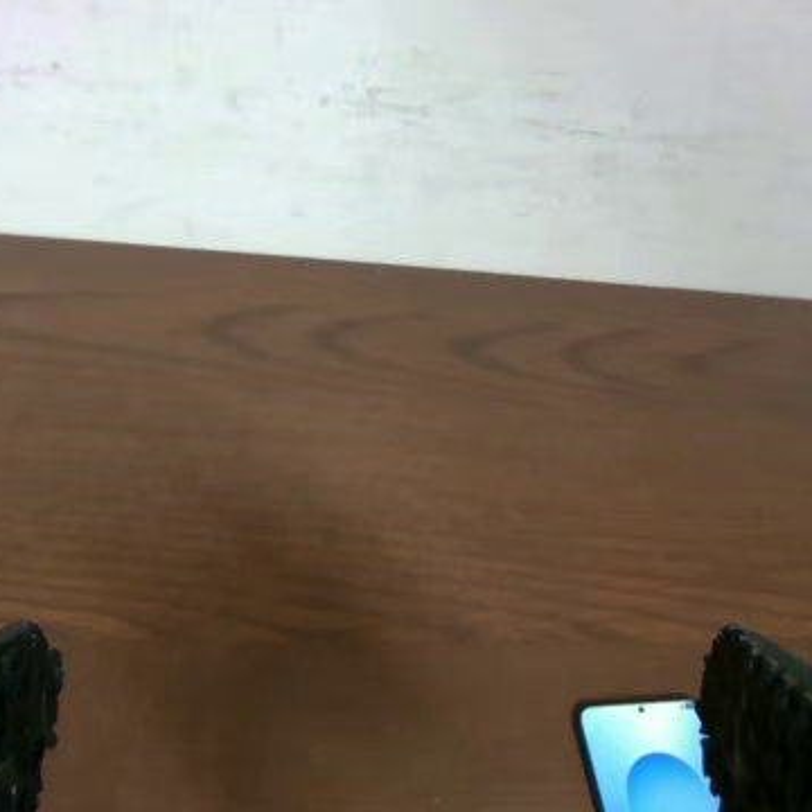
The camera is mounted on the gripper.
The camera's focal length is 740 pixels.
### find the forward offset of the phone located at (639, 736) from the fingertips along the approach axis
I need it in millimetres. No need to be exact.
200 mm

### Compute the lateral displacement of the phone located at (639, 736) from the center of the fingertips. I need it in millimetres. No need to be exact.
134 mm to the right

### What's the image-vertical offset of the phone located at (639, 736) from the gripper's line in the wrist camera (millimetres)? No need to be exact.
255 mm down

